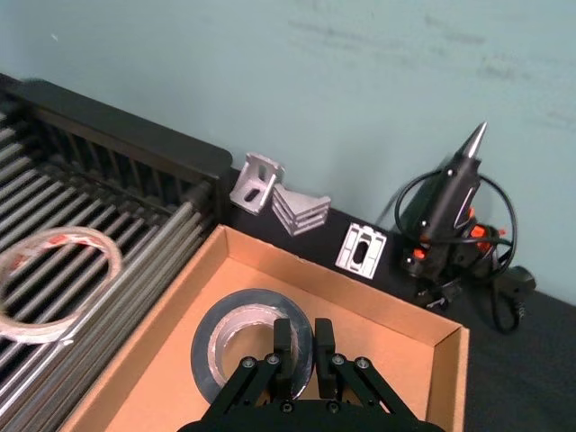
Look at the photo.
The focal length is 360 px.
Hey, which is nearer the camera, the silver tape @ 254,341 or the spot at pixel 391,274? The silver tape @ 254,341
Of the spot at pixel 16,399 and the glue gun @ 450,193, which has the smaller depth? The spot at pixel 16,399
Depth estimate for the spot at pixel 331,123, please. Give it in cm. Round it. Say it as you would aloud. Thirty-one centimetres
Give me the direct distance from the silver tape @ 254,341 to the glue gun @ 450,193. Give it in cm. Round it. Say it as you would aloud. Eighteen centimetres
The spot at pixel 77,342 to the spot at pixel 391,274, how far? Give it in cm. Round it. Say it as you would aloud. Twenty-four centimetres
Between the spot at pixel 397,159 and the spot at pixel 200,123, which is nearer the lens? The spot at pixel 397,159
Say which is nearer to the lens: the spot at pixel 316,179 or the spot at pixel 77,342. The spot at pixel 77,342
